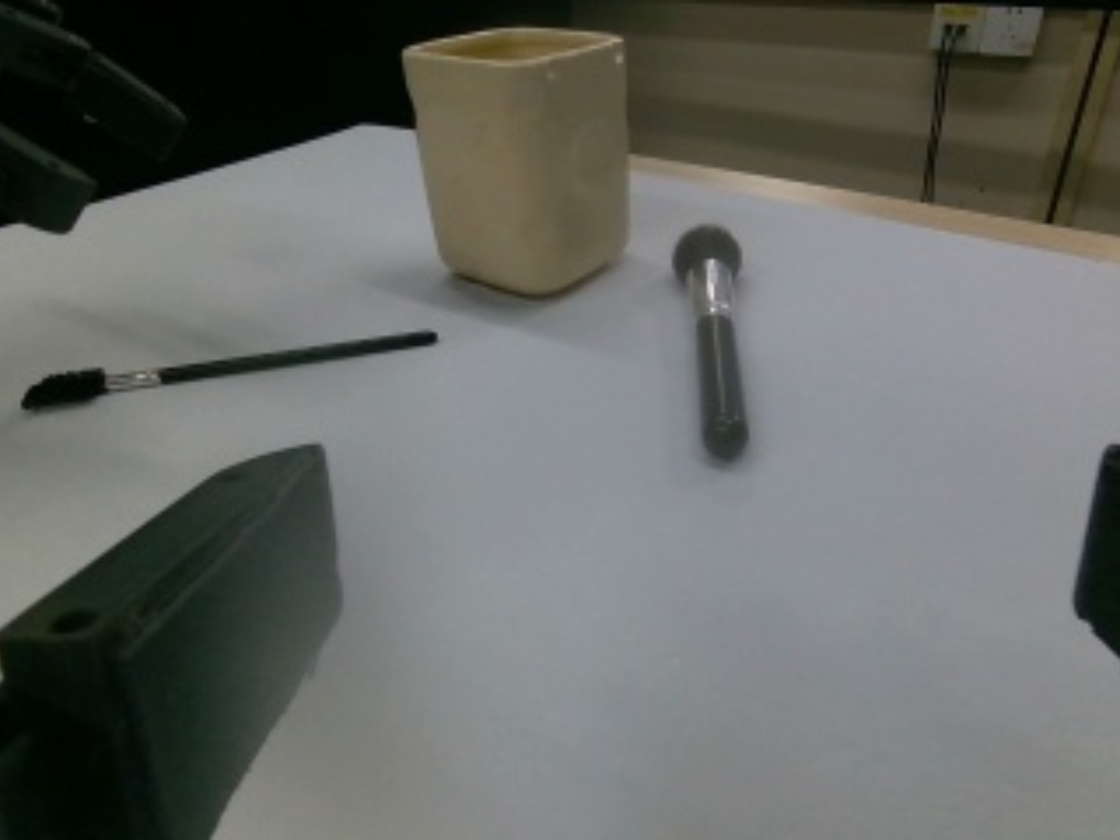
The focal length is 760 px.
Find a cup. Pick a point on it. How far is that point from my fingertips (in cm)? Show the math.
Where the fingertips would meet: pixel (695, 463), depth ≈ 11.2 cm
Cup: pixel (516, 89), depth ≈ 31.2 cm
Ahead = object depth - fingertip depth = 31.2 - 11.2 = 20.0 cm
Right of the fingertips ≈ -5.8 cm
Down from the fingertips ≈ -14.2 cm
Straight-line distance = √(ahead² + right² + down²) = √(20.0² + (-5.8)² + (-14.2)²) = 25.2 cm
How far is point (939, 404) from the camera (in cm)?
28.7
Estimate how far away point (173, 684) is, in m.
0.059
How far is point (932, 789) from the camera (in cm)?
16.5
